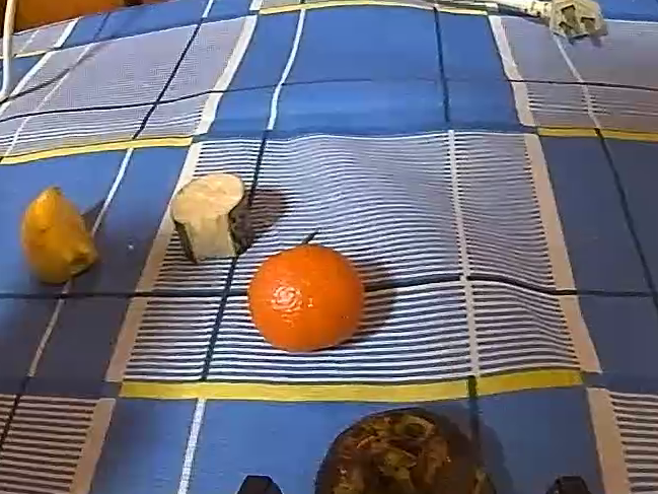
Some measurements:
**Question:** If the two objects were actually the same size, which would look bigger in the image, the plug at x=575, y=14 or the orange at x=304, y=294?
**Answer:** the orange

**Question:** Rotating the picture 90 degrees counterclockwise, which would sit farther right, the plug at x=575, y=14 or the orange at x=304, y=294?
**Answer:** the orange

**Question:** Does the orange at x=304, y=294 fail to be nearer the lens than the plug at x=575, y=14?
**Answer:** no

**Question:** Poking the plug at x=575, y=14 so it moves toward the image's vertical centre line: right or left side?
**Answer:** right

**Question:** To drag the plug at x=575, y=14 away from the orange at x=304, y=294, should I pull it rightward in the picture?
**Answer:** yes

